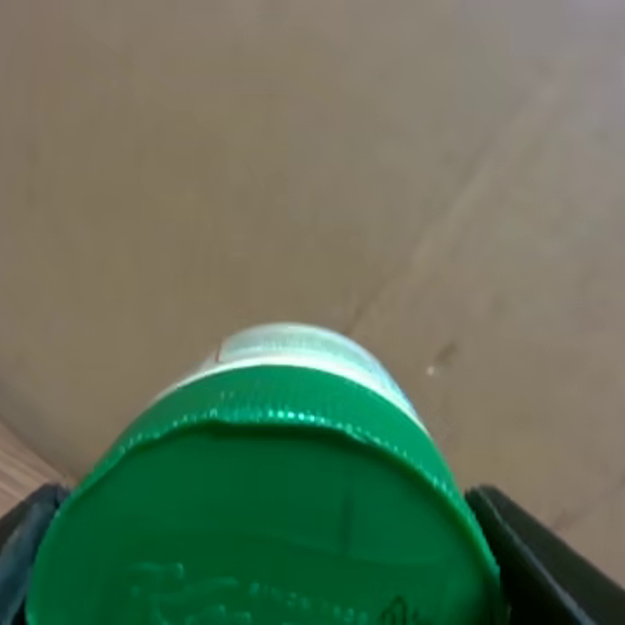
Q: To aim straight at the white bottle at (275, 469), how far up or down in the tool frame should the gripper travel? Answer in centimetres. Answer in a sentence.
A: That's 2.4cm up, gripper frame.
